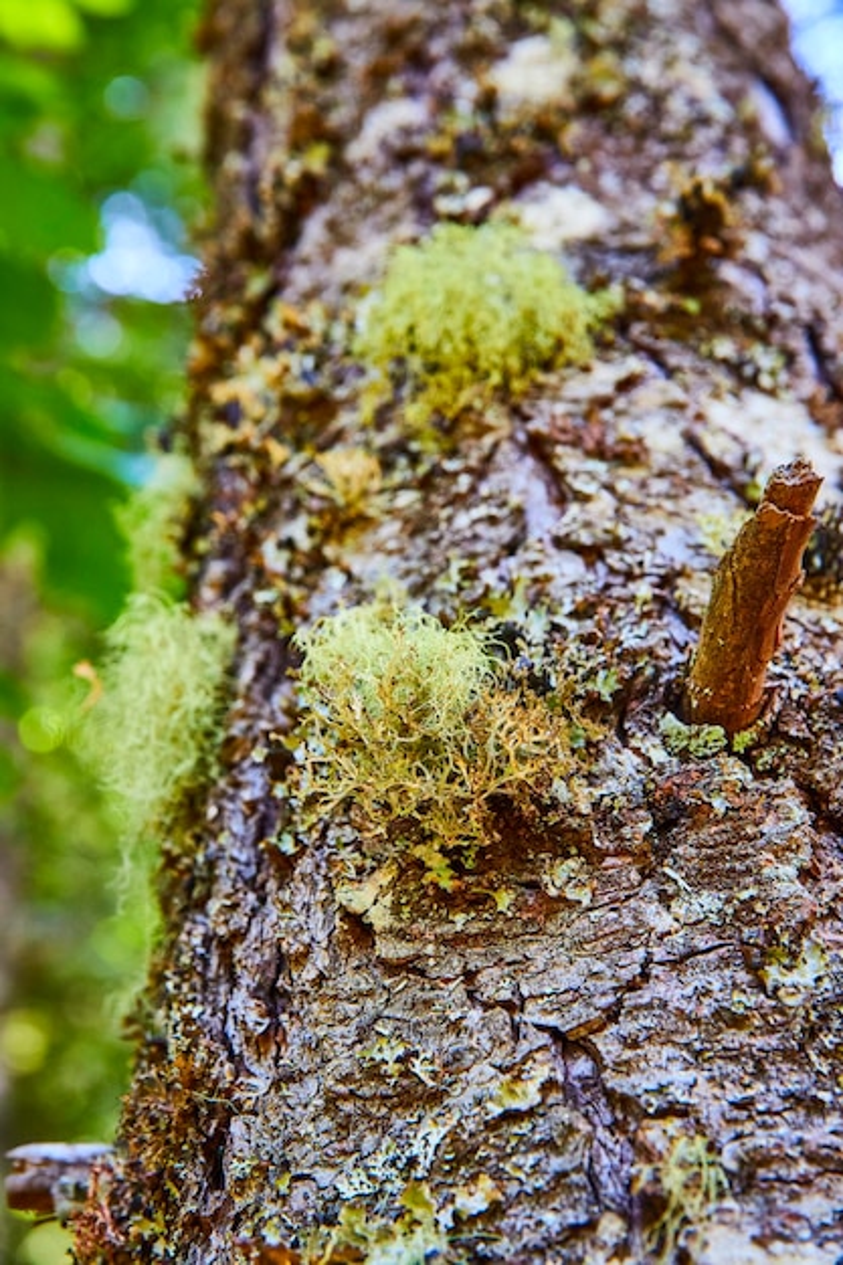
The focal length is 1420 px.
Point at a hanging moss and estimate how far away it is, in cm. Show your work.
Location: (474, 320)
Edges: (356, 348), (605, 296)
Size in pixels = sqrt((605 - 356)^2 + (348 - 296)^2) = 254 px
Physical size: about 6.5 cm
Distance from the camera = focal length * physical size / size in pixels = 1420 * 6.5 / 254 = 36.3 cm
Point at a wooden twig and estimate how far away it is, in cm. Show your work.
Location: (751, 603)
Edges: (710, 724), (801, 461)
Size in pixels = sqrt((801 - 710)^2 + (724 - 461)^2) = 278 px
Physical size: about 5.2 cm
Distance from the camera = focal length * physical size / size in pixels = 1420 * 5.2 / 278 = 26.6 cm
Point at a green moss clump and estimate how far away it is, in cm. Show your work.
Location: (419, 730)
Edges: (298, 641), (524, 809)
Size in pixels = sqrt((524 - 298)^2 + (809 - 641)^2) = 282 px
Physical size: about 5.6 cm
Distance from the camera = focal length * physical size / size in pixels = 1420 * 5.6 / 282 = 28.2 cm
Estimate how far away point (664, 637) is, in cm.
30.2
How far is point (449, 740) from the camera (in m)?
0.279
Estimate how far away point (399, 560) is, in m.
0.333
